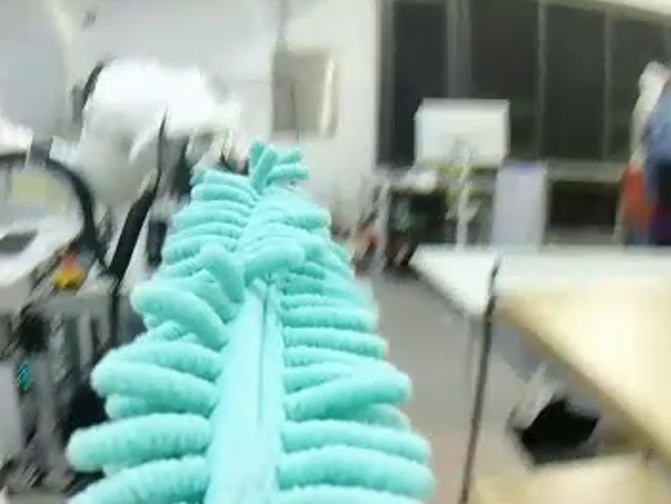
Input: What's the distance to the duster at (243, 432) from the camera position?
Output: About 0.10 m from the camera.
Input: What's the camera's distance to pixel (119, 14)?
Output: It's roughly 5.49 m from the lens.
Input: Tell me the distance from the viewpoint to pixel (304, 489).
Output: The depth is 0.09 m.
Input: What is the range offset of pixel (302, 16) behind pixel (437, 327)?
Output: by 1.91 m
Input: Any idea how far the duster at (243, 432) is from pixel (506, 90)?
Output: About 7.10 m.
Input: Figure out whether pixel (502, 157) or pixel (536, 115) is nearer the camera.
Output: Pixel (502, 157).
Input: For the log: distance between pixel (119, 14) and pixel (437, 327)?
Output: Somewhere around 3.74 m.
